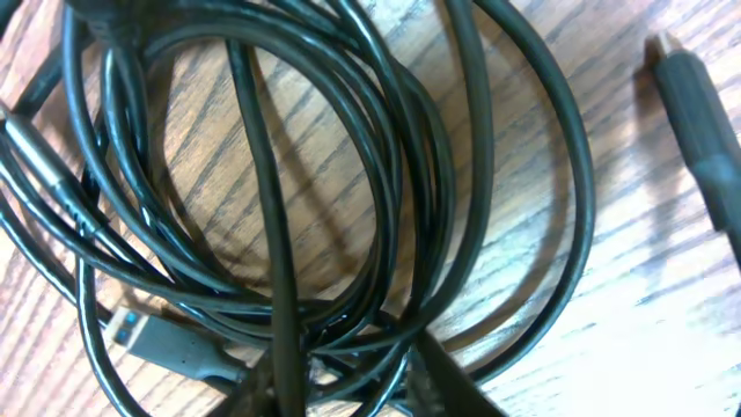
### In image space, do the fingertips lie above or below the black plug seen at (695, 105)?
The fingertips appear below the black plug seen at (695, 105) in the picture.

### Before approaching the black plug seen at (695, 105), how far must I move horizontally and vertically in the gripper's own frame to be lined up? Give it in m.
The in-plane displacement from the gripper axis to the black plug seen at (695, 105) amounts to 0.066 metres to the right and 0.058 metres up.

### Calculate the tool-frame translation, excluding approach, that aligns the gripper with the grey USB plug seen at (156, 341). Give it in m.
The gripper should go 0.072 metres to the left and 0.024 metres down.

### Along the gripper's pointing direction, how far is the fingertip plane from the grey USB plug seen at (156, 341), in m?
About 0.024 metres, forward only.

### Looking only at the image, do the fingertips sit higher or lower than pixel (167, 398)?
In the image, the fingertips appear higher than pixel (167, 398).

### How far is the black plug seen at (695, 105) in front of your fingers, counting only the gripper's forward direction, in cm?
Around 0.5 centimetres to go.

